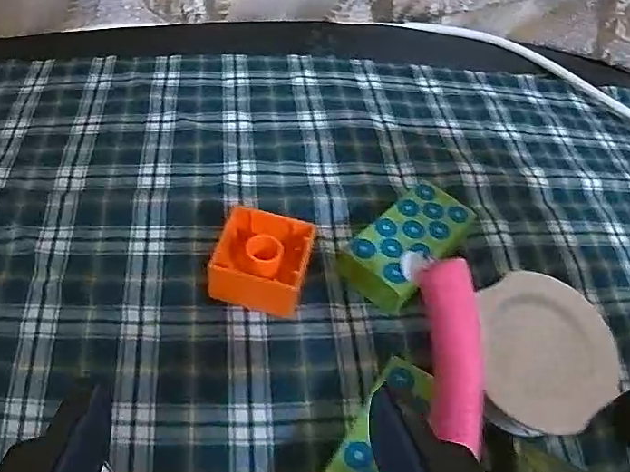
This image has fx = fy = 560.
Tap the orange brick at (262, 254) on its left side, camera view. Does the orange brick at (262, 254) end up farther or closer, relative to the dotted green block at (428, 225)? closer
If sunlight bounced off a mirror at the orange brick at (262, 254) and landed on the dotted green block at (428, 225), which way in the frame would the reflected light travel, right or left? right
